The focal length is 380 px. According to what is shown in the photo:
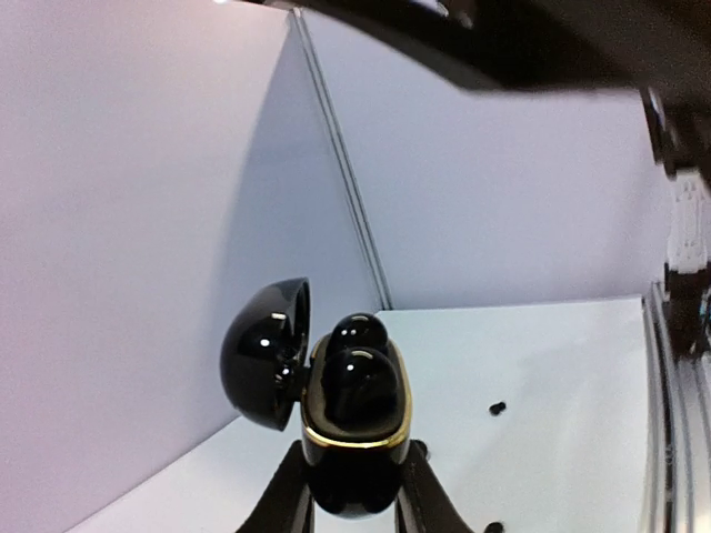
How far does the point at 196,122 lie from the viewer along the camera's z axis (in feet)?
2.300

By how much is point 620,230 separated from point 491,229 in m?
0.308

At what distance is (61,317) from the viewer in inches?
18.71

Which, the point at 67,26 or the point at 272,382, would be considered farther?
the point at 67,26

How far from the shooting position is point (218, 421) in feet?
2.218

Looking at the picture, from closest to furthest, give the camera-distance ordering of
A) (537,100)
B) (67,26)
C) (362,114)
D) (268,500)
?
(268,500)
(67,26)
(537,100)
(362,114)

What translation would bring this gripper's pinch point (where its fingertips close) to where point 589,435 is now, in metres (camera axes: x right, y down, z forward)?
(0.300, 0.169, 0.288)

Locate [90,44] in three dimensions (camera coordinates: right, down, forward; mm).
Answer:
(-488, -402, 510)

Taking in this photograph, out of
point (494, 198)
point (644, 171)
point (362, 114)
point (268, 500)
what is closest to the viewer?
point (268, 500)

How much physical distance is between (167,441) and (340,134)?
87.4cm

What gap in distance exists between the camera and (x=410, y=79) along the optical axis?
854 millimetres

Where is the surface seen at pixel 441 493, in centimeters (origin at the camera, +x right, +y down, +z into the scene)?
(1.9, 4.8, 6.7)

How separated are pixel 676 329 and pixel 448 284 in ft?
1.944

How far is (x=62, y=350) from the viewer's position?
468 mm

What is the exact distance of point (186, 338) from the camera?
2.134 ft

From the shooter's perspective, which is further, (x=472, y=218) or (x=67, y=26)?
(x=472, y=218)

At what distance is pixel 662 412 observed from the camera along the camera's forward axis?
35.1 cm

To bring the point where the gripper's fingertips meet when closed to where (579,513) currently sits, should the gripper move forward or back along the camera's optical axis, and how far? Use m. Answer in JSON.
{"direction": "forward", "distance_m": 0.190}

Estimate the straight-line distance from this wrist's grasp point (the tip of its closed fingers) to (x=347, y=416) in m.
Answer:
0.033

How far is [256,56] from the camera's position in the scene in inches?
32.84

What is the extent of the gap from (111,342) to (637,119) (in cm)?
106.6

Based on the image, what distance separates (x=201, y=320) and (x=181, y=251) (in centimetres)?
13.6

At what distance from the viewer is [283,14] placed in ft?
2.997

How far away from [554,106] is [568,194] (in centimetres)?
19.4

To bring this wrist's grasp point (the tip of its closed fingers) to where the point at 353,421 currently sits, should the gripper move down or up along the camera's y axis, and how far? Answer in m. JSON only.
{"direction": "up", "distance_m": 0.022}

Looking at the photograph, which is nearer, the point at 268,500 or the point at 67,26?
the point at 268,500

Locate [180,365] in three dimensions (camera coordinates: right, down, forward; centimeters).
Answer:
(-31.7, 19.4, 63.3)
